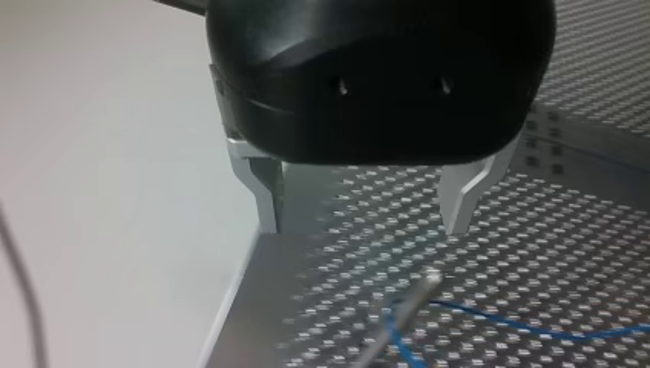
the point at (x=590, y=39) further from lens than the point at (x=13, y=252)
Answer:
Yes
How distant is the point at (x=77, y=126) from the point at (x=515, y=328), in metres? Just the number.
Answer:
0.437
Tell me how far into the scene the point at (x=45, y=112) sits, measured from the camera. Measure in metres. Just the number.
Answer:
0.442
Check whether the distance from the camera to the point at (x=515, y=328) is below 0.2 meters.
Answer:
No
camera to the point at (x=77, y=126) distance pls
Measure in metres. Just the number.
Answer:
0.441
